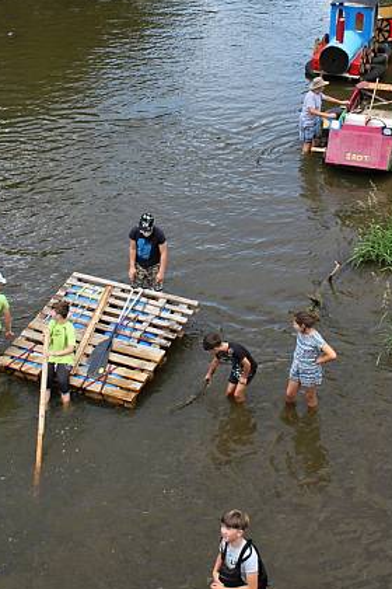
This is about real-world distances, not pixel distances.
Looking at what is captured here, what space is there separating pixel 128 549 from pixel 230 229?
6692 mm

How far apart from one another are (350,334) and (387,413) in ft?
5.43

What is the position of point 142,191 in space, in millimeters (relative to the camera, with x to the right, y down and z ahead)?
(-1040, -1990, 15995)

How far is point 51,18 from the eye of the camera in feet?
86.3

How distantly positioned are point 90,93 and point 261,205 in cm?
758

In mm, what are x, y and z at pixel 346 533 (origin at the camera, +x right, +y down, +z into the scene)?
(1605, 2511, 9098)

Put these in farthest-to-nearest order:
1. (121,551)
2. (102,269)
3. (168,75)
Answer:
1. (168,75)
2. (102,269)
3. (121,551)

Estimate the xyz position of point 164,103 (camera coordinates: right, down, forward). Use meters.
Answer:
(-0.78, -4.65, 19.91)

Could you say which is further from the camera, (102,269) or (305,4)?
(305,4)

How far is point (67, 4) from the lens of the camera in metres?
27.6

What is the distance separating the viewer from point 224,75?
21.3 m

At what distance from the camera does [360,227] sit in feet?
47.5

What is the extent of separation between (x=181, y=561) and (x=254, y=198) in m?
7.99

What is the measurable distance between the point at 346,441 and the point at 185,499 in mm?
2092

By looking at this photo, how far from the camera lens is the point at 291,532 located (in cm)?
916

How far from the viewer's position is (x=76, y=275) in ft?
42.3

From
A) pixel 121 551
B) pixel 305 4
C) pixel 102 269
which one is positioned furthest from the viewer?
pixel 305 4

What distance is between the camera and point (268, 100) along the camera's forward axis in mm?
19666

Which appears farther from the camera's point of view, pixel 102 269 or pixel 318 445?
pixel 102 269

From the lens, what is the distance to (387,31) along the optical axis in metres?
21.2

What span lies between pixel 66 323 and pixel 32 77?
12674 mm

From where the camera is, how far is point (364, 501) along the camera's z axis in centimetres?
946
